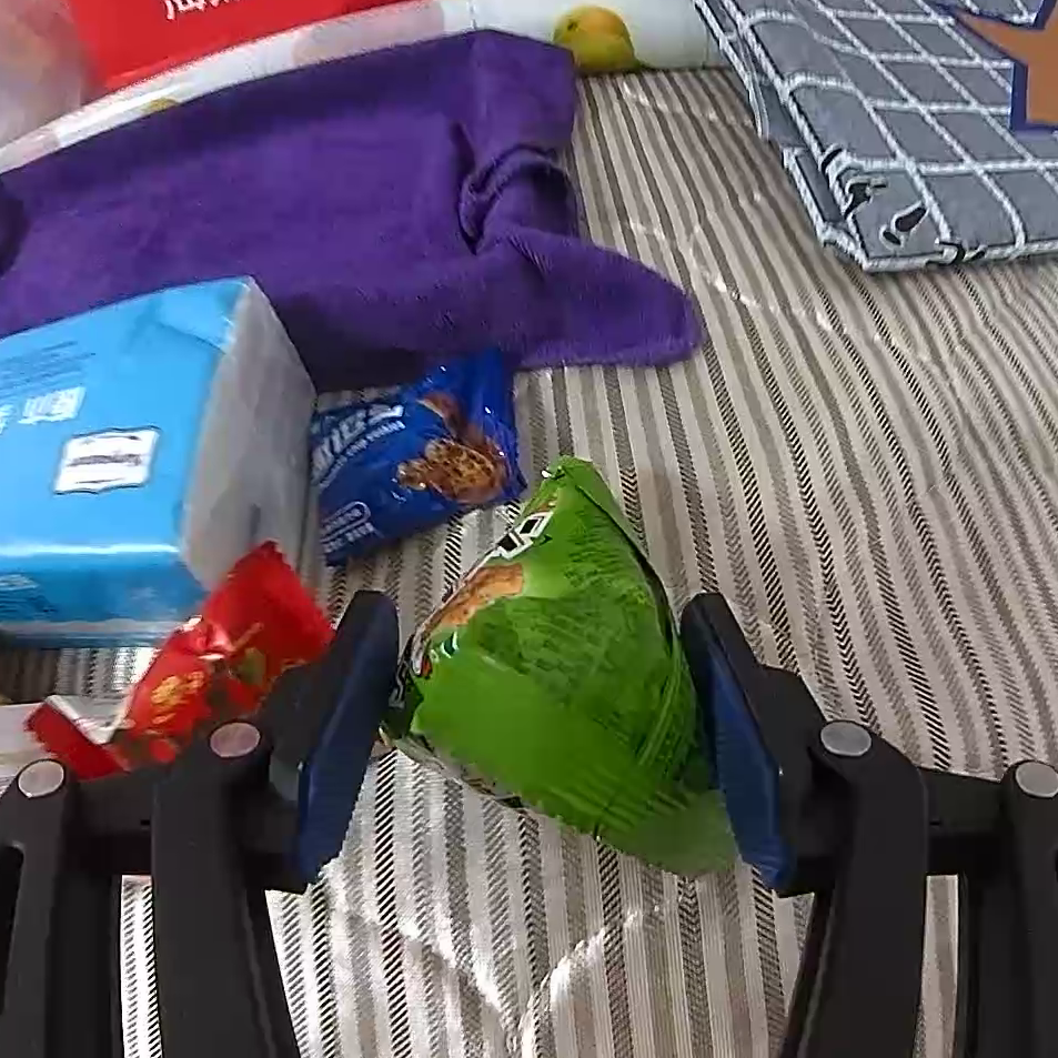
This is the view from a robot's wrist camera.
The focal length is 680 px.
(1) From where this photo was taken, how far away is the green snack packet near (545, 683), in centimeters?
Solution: 8.7 cm
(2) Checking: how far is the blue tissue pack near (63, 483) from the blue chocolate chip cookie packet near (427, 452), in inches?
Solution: 3.7 in
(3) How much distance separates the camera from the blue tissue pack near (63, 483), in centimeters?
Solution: 12.5 cm
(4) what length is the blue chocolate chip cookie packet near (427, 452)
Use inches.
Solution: 2.2 in
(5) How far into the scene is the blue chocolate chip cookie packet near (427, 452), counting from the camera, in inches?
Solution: 7.0 in
